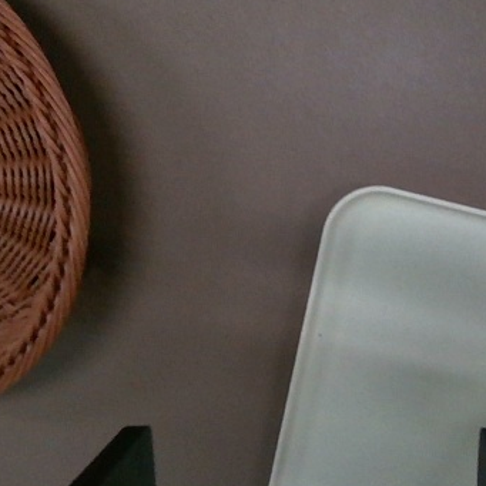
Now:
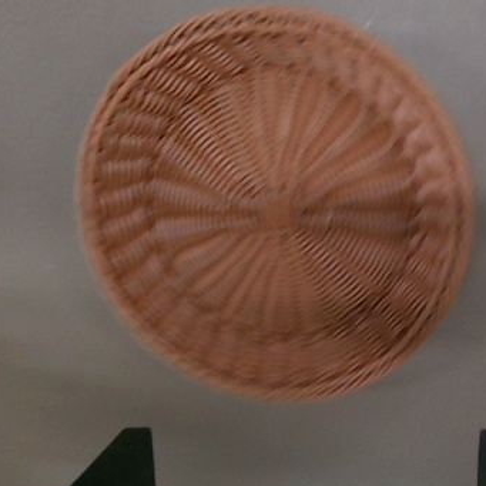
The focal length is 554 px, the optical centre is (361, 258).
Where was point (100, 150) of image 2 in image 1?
out of view
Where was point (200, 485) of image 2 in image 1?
out of view
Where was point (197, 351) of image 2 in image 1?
out of view
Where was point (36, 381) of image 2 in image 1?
out of view
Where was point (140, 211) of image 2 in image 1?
out of view
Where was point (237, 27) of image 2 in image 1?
out of view
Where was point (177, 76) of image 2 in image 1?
out of view
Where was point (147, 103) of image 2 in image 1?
out of view
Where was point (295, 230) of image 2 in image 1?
out of view
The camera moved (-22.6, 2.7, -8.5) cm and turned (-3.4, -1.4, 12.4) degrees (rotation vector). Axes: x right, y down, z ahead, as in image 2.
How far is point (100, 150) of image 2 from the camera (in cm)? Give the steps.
In image 1: out of view, so can't triangulate
Depth ≈ 40.1 cm
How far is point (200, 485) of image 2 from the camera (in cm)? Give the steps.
In image 1: out of view, so can't triangulate
Depth ≈ 54.3 cm
